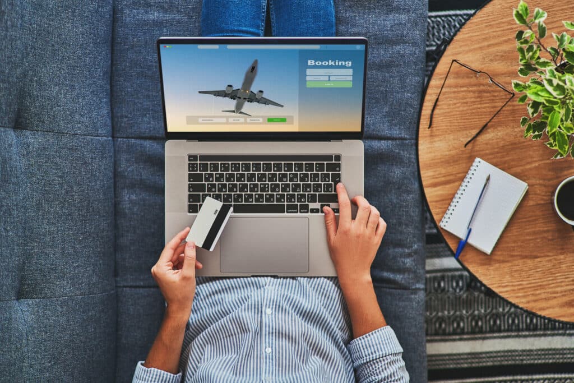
How far from the eyeglasses at (477, 74) is the blue pen at (471, 221)? Round it.
Answer:
26 centimeters
Need depth of the spiral notebook from the camera. Round it.
Answer:
94 centimeters
Looking at this photo, what's the depth of the eyeglasses? Round it.
Answer:
95 centimeters
the depth at the laptop keyboard? Round it.
Answer:
97 centimeters
Less than 70 centimeters from the camera: is that where the blue pen is? (Y/N)
Answer:
N
Judging from the image, how far is the laptop keyboard at (264, 182) from the laptop at (262, 144)? Round it.
Answer:
7 centimeters
How much distance separates the camera from the laptop? Round it.
Answer:
96 centimeters
Depth to pixel (70, 66), please. Round it.
Answer:
98 centimeters
